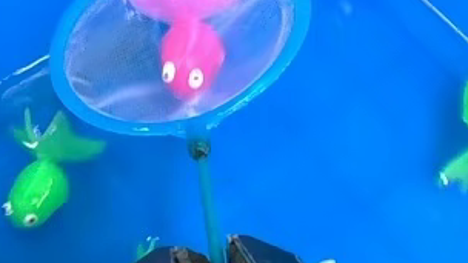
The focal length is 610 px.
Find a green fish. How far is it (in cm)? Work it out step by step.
Position in the image: (40, 191)
Opposite edges: (6, 213), (68, 123)
Span in pixels = √((68 - 6)² + (213 - 123)²) = 109 px
Physical span ≈ 3.8 cm
Depth = focal length × physical span / span in pixels = 610 × 3.8 / 109 = 21.3 cm
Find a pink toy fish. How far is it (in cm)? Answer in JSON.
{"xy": [194, 53], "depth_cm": 15.5}
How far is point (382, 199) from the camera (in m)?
0.188
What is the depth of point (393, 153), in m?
0.192
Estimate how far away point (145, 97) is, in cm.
15.6
